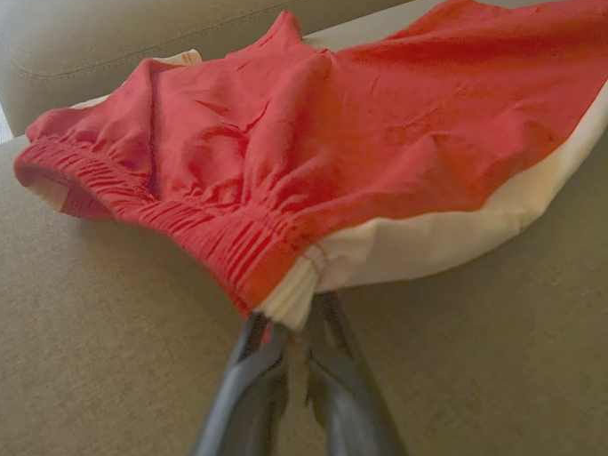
viewer distance to the surface at (97,28): 489 millimeters
camera range to the surface at (87,285): 187 millimeters
camera range to the surface at (17,342): 170 millimeters
the surface at (584,283) to the surface at (109,64) straight line: 487 millimeters
the surface at (474,153) depth from viewpoint: 196 millimeters
